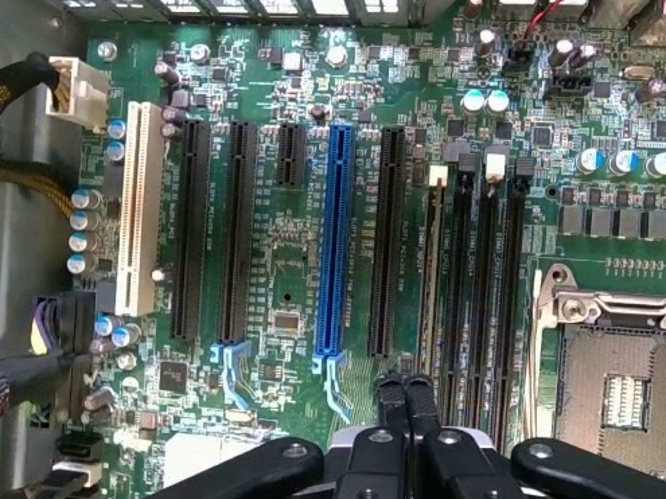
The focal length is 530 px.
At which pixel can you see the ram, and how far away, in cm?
[429, 281], 20.8 cm

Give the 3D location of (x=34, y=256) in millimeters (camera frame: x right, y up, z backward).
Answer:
(-122, -3, -222)

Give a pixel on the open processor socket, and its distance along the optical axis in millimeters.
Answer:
(627, 393), 199 millimeters

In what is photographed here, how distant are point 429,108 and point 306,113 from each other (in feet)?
0.167

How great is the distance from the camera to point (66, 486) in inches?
8.65

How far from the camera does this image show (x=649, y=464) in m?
0.196

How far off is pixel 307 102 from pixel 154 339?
12.0cm

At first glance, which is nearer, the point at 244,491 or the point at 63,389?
the point at 244,491

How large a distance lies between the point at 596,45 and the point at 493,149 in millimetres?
59

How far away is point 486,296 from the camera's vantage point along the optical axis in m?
0.205

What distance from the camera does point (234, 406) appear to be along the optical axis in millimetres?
227

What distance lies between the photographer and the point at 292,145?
8.29 inches

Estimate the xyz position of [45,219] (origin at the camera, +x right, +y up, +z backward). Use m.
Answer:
(-0.120, 0.012, -0.226)

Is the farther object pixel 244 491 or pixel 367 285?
pixel 367 285

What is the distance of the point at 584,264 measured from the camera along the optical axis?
0.662 feet

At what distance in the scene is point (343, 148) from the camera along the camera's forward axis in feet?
0.678

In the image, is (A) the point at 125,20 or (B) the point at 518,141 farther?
(A) the point at 125,20

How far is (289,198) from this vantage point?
222 mm

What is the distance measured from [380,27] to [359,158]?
5.4cm
